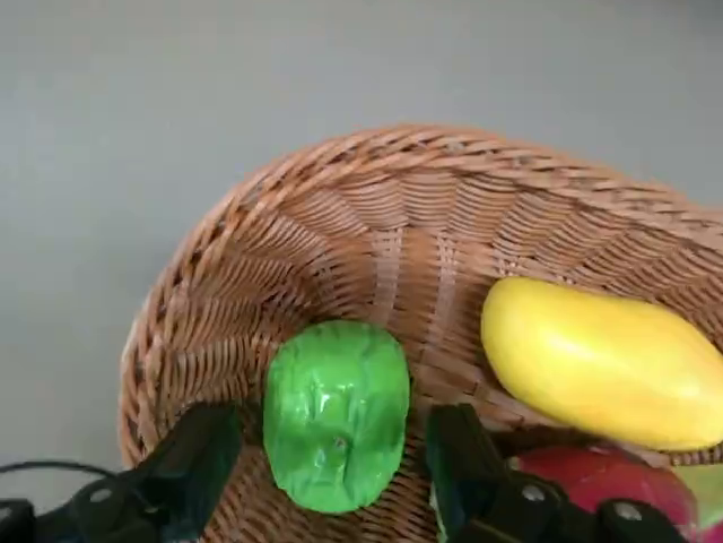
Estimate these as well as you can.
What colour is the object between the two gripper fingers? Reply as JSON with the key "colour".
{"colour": "green"}
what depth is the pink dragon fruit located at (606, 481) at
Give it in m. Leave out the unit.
0.172
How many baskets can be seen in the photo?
There is one basket in the photo.
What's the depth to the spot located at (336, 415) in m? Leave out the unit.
0.161
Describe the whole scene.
A brown woven basket sits on a plain grey surface and holds several shiny items that look like fruit or vegetables. A green one lies between two black gripper fingers, a smooth yellow one is to the right, and a pink and green one is partly hidden at the lower right.
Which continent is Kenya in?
Africa
